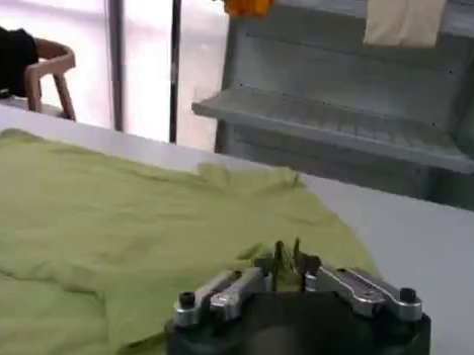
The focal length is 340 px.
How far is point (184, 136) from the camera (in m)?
1.53
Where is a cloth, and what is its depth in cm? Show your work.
Location: (403, 21)
Edge pixels: (367, 23), (440, 23)
Apparent size = 440 - 367 = 73 px
Real size ≈ 18.7 cm
Distance from the camera = focal length * real size / apparent size = 340 * 18.7 / 73 = 87.1 cm
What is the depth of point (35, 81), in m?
1.30
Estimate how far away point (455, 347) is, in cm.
26.1
